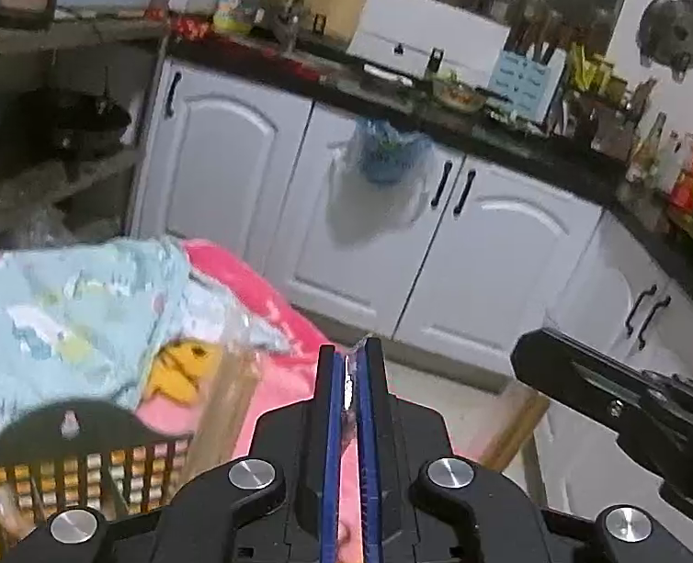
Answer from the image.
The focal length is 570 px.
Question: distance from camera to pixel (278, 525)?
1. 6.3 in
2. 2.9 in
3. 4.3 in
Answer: 2

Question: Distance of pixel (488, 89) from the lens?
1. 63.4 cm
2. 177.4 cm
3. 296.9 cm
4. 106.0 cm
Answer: 2

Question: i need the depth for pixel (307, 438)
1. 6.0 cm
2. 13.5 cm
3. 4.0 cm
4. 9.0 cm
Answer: 4

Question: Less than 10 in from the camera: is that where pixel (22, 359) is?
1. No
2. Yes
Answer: 1

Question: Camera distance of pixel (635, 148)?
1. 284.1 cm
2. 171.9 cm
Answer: 2

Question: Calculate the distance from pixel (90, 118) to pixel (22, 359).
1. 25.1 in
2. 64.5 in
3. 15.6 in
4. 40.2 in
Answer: 4

